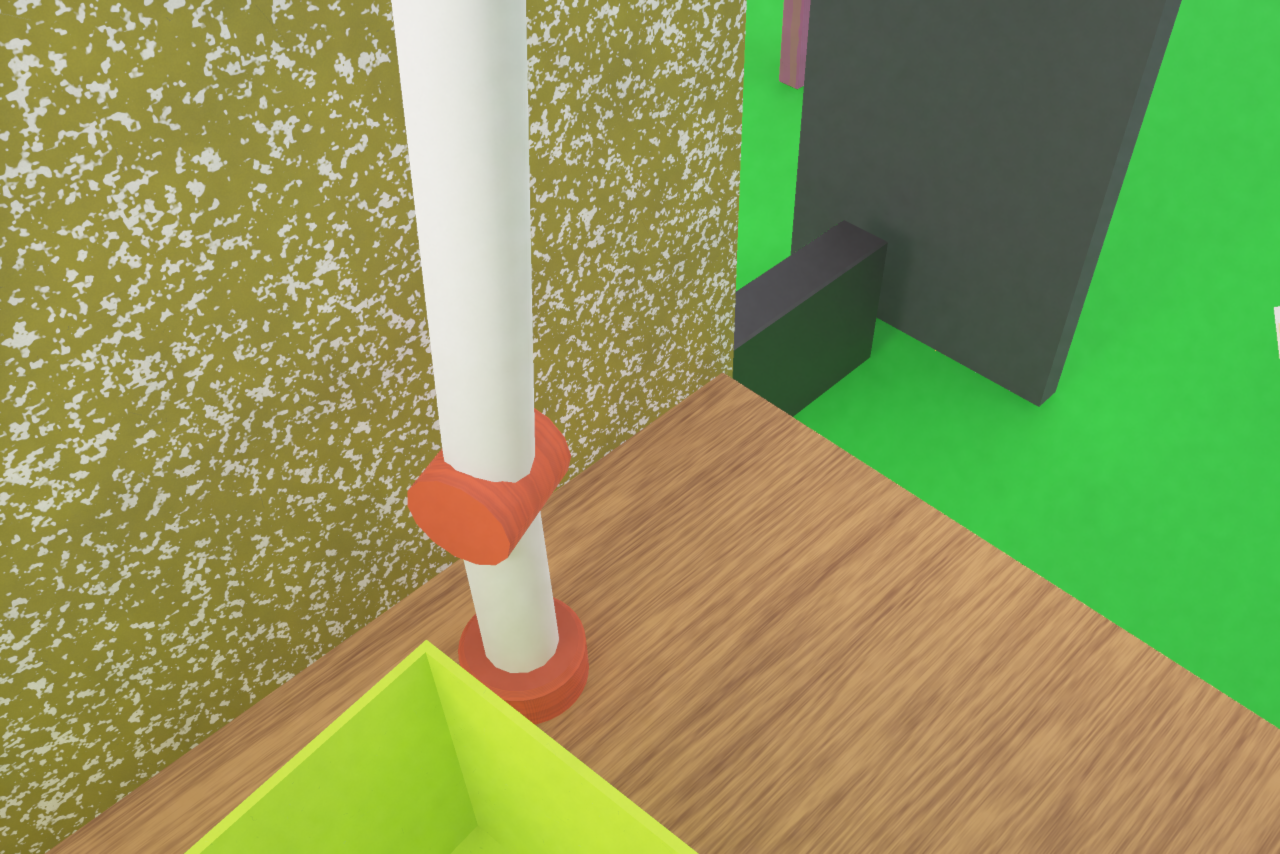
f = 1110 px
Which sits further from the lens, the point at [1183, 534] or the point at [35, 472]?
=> point at [1183, 534]
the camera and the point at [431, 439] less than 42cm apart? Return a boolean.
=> false
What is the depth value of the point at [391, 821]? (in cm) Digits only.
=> 52.3
